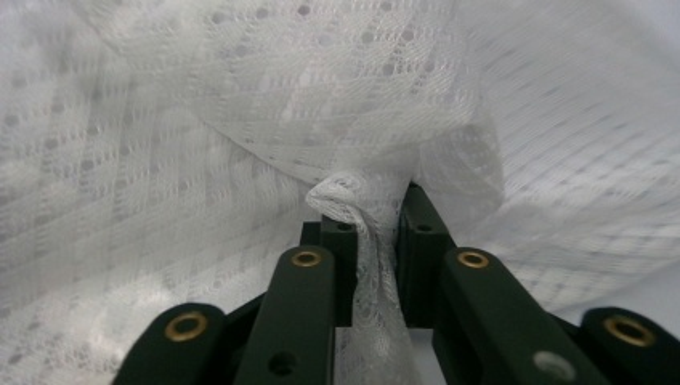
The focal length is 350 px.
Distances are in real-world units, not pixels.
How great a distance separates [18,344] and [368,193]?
0.110 meters

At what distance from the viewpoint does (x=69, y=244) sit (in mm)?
127

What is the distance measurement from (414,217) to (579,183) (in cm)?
8.4

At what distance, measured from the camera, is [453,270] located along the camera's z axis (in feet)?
0.232

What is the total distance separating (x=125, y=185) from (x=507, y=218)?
151 mm

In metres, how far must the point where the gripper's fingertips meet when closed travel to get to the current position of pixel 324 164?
0.023

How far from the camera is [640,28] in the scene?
0.178 m

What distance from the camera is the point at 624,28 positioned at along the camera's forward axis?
17.9cm

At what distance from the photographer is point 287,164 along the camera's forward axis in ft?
0.441

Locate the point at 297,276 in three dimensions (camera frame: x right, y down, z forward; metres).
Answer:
(-0.008, 0.017, 0.070)

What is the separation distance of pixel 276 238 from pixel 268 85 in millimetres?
57

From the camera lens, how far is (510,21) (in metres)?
0.189

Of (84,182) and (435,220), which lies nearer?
(435,220)

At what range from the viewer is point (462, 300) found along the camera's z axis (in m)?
0.064

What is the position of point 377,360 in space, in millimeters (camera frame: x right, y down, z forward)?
(9, 41, 84)

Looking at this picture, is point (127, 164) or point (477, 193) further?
point (127, 164)

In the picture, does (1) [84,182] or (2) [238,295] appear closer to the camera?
(2) [238,295]

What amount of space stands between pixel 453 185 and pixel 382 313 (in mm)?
57

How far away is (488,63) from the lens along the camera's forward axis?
17.7cm

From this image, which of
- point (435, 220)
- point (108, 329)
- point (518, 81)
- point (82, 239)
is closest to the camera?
point (435, 220)

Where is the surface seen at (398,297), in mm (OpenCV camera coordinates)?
(15, 27, 88)

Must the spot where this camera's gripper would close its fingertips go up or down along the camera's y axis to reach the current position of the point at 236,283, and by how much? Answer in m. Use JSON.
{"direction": "down", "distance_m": 0.025}

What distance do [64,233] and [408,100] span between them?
0.434 feet

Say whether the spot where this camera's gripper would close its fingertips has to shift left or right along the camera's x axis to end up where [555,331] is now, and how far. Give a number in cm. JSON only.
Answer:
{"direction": "right", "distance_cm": 2.5}

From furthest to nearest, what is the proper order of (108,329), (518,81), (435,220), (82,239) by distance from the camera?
(518,81), (82,239), (108,329), (435,220)

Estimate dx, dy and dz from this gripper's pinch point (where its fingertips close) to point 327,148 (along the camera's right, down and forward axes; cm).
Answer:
(-1.3, -2.2, 0.7)

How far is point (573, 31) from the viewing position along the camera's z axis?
183mm
